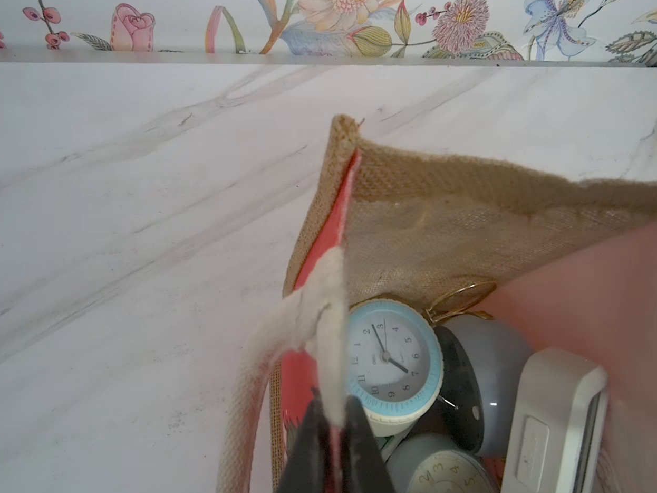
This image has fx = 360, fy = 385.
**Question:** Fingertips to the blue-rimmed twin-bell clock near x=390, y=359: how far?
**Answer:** 6.5 inches

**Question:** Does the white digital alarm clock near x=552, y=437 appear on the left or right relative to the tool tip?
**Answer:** right

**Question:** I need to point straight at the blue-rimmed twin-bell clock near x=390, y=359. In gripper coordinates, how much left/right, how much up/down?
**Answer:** 1.5 inches right, 4.2 inches down

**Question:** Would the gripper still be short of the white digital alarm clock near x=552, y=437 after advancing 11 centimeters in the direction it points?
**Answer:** nope

